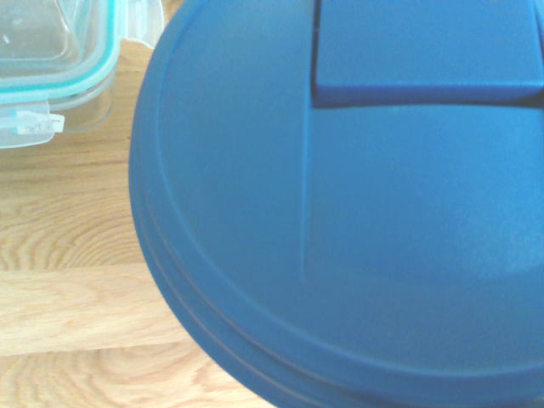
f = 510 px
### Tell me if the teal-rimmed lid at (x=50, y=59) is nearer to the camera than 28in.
yes

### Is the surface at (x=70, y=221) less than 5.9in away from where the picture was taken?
no

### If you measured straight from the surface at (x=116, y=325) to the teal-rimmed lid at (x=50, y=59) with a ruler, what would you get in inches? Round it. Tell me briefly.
Around 7in.

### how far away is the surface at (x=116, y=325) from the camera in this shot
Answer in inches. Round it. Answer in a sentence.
The depth is 12in.

